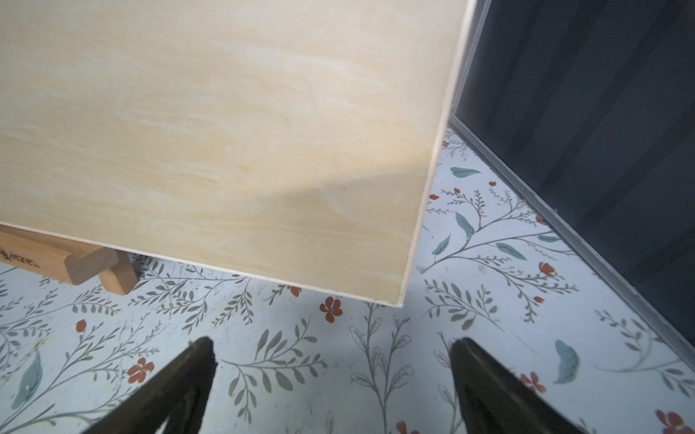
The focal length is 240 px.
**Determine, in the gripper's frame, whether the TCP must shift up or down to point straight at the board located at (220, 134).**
Up

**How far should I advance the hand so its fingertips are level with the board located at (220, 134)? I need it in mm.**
53 mm

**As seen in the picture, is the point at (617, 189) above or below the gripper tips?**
Above

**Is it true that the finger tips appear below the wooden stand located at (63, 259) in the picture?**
Yes

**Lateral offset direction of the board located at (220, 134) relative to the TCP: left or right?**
Left

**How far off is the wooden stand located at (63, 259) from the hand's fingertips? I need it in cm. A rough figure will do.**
17 cm

